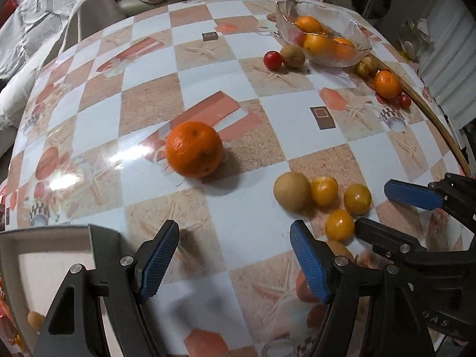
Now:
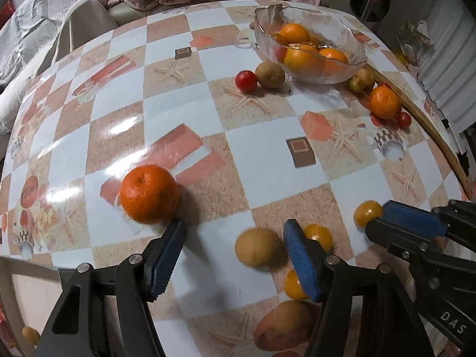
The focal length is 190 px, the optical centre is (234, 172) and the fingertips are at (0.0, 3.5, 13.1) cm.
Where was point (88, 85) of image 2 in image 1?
[114, 62]
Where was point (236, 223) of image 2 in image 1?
[275, 171]
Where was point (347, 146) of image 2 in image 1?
[359, 117]
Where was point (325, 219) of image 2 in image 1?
[348, 172]
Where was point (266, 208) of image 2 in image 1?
[299, 159]
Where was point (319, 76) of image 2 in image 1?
[333, 59]
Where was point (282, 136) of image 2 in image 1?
[307, 105]
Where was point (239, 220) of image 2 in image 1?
[278, 169]
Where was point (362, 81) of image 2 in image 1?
[367, 66]
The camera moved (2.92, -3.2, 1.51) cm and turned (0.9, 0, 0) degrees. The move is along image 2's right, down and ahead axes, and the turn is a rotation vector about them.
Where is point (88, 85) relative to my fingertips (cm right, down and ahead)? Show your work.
In image 1: (114, 62)
Lens distortion: too large to triangulate
Estimated depth ~ 17.5 cm
Right of the camera ~ -19.1 cm
Down from the camera ~ -11.5 cm
Offset = (right, down, depth) - fingertips = (-19.1, -11.5, 17.5) - (0.0, 3.5, 13.1) = (-19.1, -15.0, 4.4) cm
Between the fingers? no
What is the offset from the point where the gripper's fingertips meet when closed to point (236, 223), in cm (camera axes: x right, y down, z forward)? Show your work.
In image 1: (275, 171)
Lens distortion: small
With the camera's turn undone = (275, 171) rotated by (-0.9, 0, 0) degrees = (275, 174)
Shift in y = 174 - 223 = -49 px
Pixels from centre = 174 - 172 = 2 px
Depth = (focal length * move down - pixels from centre * move ahead) / shift = (190 * (-3.2) - 2 * 1.51) / (-49) = (-608 - 3.02) / (-49) = -611.02 / (-49) = 12.5 cm
Right of the camera = (x - centre x) * depth / focal length = (236 - 234) * 12.5 / 190 = 0.1 cm
Down from the camera = (y - centre y) * depth / focal length = (223 - 172) * 12.5 / 190 = 3.4 cm
Offset = (right, down, depth) - fingertips = (0.1, 3.4, 12.5) - (0.0, 3.5, 13.1) = (0.1, -0.1, -0.6) cm
Between the fingers? yes
